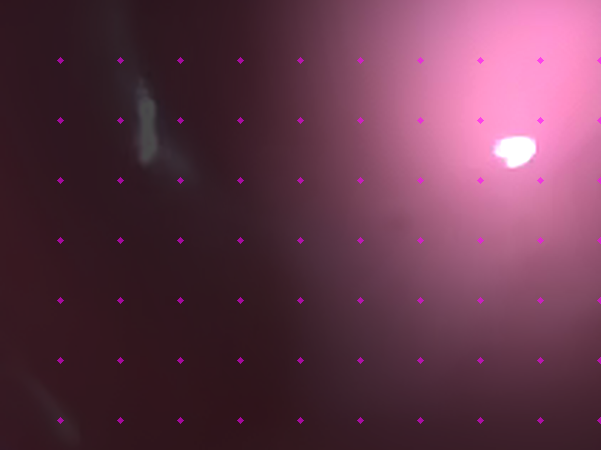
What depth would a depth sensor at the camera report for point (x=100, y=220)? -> It's roughly 9.0 cm from the lens.
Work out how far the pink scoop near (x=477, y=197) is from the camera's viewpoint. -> Approximately 8.4 cm.
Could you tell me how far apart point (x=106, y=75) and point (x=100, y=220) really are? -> Roughly 1.3 cm.
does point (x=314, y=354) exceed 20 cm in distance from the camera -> nope
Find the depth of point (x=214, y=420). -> Point (x=214, y=420) sits about 8.8 cm away.
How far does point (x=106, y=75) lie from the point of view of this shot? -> Roughly 8.9 cm from the viewpoint.
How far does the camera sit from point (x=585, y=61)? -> About 8.1 cm from the camera.
